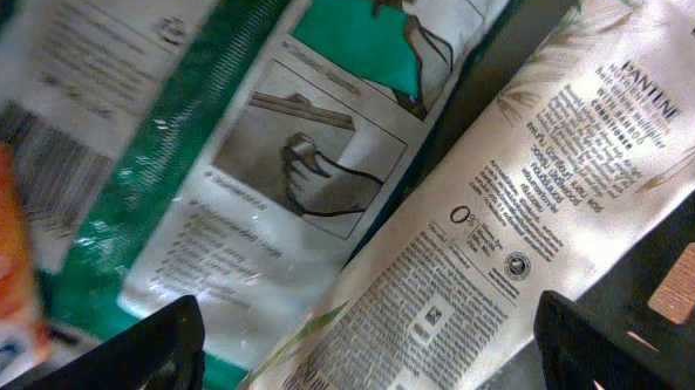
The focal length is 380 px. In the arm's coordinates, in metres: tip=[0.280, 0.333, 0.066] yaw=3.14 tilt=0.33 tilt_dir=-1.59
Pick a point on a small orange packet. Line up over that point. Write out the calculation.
Small orange packet: at (22, 336)
Spot straight below the gripper: (368, 291)
Offset right in the image ≈ -0.108 m
Offset up in the image ≈ -0.018 m
Image right, in the arm's axes = (cos(yaw), sin(yaw)) = (cos(3.14), sin(3.14)) = (-1.000, 0.002)
Image up, in the arm's axes = (-sin(yaw), cos(yaw)) = (-0.002, -1.000)
Move = offset right × image right + offset up × image up = -0.108 × (-1.000, 0.002) + (-0.018) × (-0.002, -1.000) = (0.108, 0.018) m
Target = tip + move = (0.280, 0.333) + (0.108, 0.018) = (0.388, 0.351) m
Length of the move = √(0.108² + 0.018²) = 0.109 m
Lined up to begin with (within 0.02 m)? 0.109 ≥ 0.02, so no
